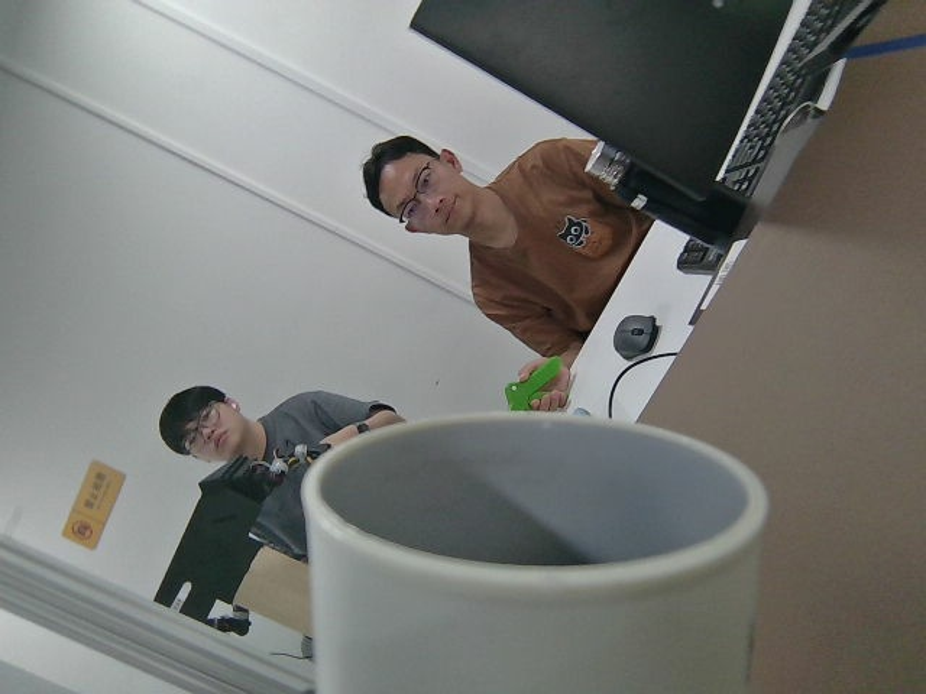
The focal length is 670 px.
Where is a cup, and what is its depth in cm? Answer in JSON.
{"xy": [507, 553], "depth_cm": 16.1}
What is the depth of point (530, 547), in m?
0.161
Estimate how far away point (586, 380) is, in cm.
119.2
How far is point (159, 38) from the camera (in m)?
2.363
